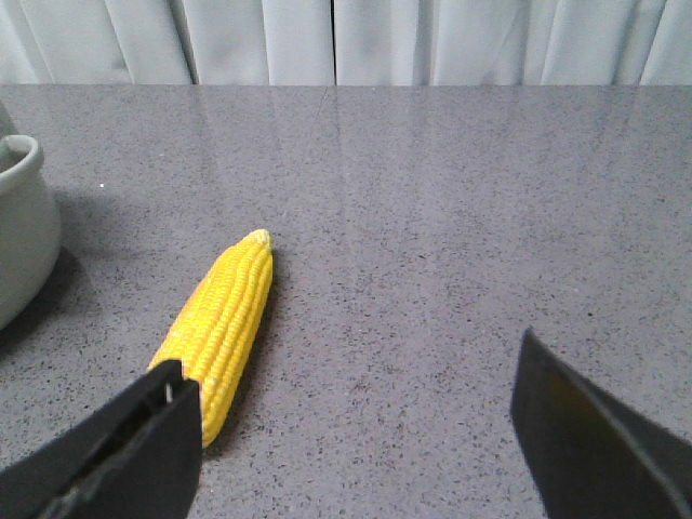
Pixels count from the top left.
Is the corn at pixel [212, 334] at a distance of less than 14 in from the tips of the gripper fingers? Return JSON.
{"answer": true}
